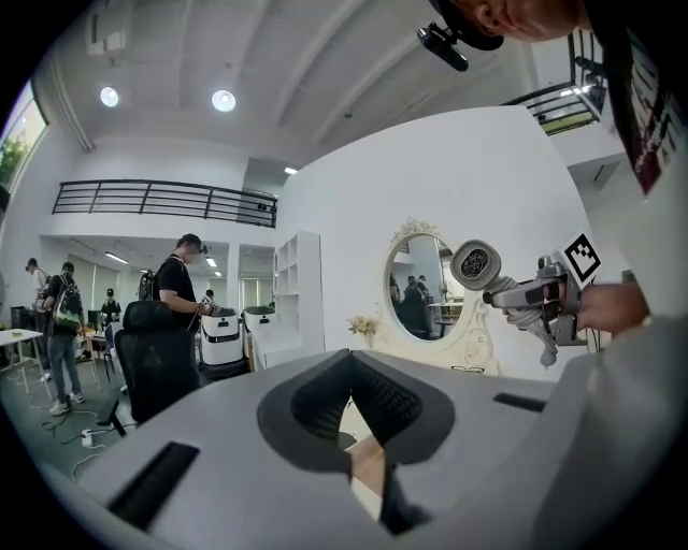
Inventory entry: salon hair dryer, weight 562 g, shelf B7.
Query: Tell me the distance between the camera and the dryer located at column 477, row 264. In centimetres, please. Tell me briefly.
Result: 18.4 cm, roughly.
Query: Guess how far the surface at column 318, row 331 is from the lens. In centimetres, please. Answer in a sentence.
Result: It's 151.9 cm away.
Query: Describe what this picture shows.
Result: A fisheye view of a bright white room shows a grey hair dryer held by a gripper on the right, an ornate vanity mirror in the middle, and several people and a black office chair on the left.
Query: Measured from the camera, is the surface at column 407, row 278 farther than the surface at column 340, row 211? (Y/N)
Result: N
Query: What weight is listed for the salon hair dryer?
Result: 562 g
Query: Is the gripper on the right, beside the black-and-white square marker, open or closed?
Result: Closed on an object
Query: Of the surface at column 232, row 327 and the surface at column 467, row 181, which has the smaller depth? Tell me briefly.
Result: the surface at column 467, row 181
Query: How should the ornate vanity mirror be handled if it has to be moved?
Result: Gently, by its frame, avoiding the glass
